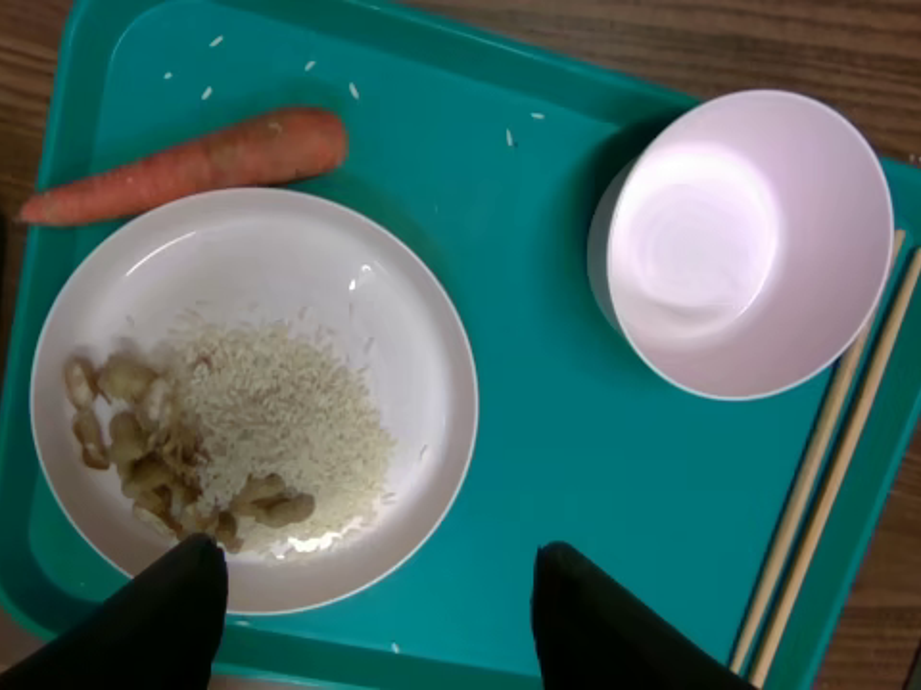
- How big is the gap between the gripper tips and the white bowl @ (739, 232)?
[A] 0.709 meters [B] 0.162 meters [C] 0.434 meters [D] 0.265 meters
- [D]
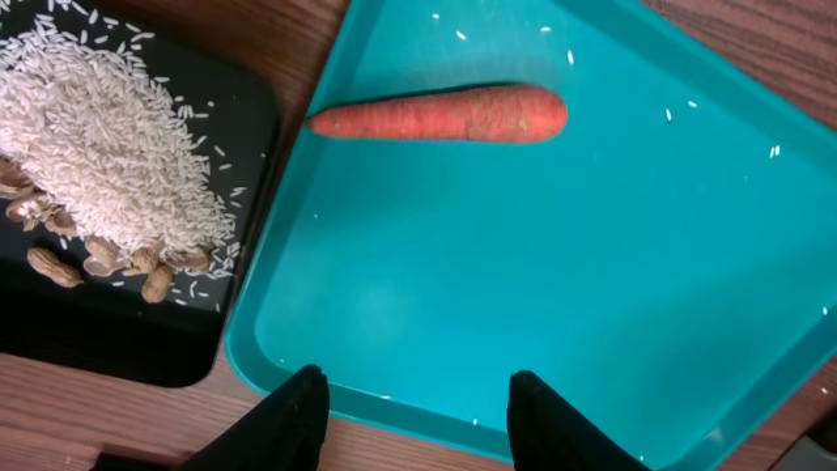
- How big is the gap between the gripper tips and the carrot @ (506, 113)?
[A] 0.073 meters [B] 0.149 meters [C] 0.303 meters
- [B]
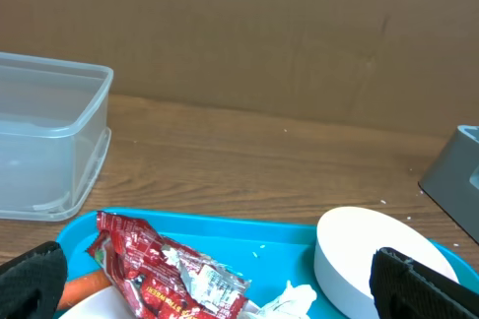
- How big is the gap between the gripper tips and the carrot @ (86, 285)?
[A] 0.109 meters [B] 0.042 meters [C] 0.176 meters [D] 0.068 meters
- [C]
